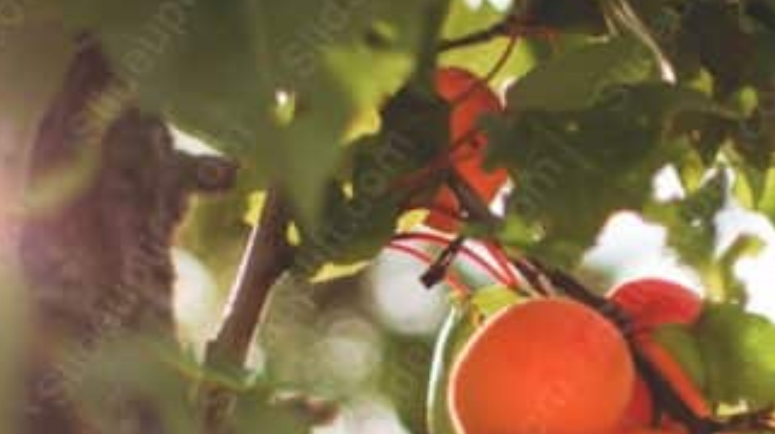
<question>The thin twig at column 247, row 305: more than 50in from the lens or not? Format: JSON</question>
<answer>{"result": false}</answer>
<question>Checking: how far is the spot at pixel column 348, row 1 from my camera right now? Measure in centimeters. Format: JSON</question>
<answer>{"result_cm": 46.7}</answer>
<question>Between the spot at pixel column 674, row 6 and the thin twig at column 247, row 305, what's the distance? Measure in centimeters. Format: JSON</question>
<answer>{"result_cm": 14.7}</answer>
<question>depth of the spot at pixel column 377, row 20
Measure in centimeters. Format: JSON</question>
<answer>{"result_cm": 47.0}</answer>
